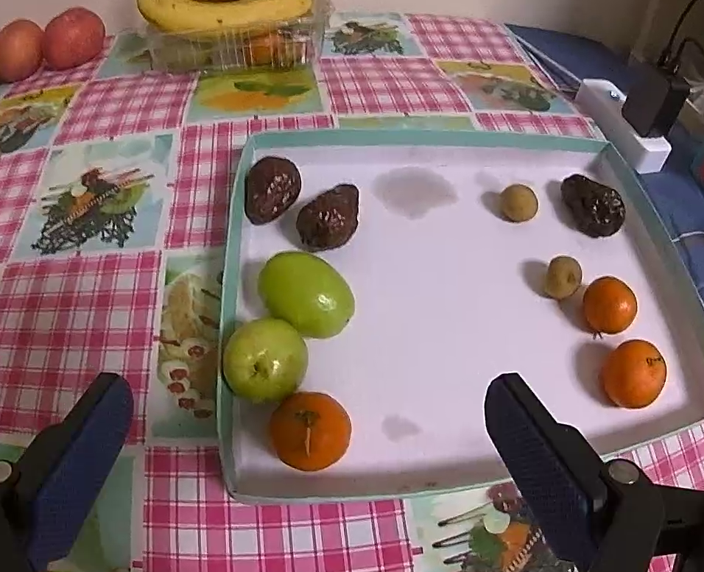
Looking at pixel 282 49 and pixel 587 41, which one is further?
pixel 587 41

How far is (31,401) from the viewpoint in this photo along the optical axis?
0.632ft

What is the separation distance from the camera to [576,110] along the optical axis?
0.37m

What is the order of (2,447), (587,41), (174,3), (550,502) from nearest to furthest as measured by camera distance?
(550,502)
(2,447)
(174,3)
(587,41)

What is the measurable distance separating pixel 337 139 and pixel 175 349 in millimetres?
170

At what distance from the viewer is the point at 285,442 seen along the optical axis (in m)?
0.18

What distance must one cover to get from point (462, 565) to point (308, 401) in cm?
10.5

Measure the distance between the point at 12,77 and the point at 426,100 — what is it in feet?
1.51

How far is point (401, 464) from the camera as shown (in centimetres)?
19.7

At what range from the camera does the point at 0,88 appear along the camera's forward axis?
0.37 metres

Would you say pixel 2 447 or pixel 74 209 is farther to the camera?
pixel 74 209

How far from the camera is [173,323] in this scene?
23.2 centimetres

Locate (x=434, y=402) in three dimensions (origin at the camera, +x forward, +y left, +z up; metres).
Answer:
(0.215, -0.041, -0.057)

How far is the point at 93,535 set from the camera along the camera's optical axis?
0.16m

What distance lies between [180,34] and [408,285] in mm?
287

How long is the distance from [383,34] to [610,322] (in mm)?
388

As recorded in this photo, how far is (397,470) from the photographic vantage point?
7.71 inches

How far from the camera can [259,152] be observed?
288 millimetres

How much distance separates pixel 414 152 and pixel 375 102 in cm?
7.4

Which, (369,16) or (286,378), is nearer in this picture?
(286,378)

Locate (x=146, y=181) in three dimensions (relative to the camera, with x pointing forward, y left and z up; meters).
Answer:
(0.292, 0.145, 0.073)

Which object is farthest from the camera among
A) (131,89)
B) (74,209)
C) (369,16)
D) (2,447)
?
(369,16)

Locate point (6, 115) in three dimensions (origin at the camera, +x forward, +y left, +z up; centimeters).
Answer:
(32.9, 34.2, 16.6)
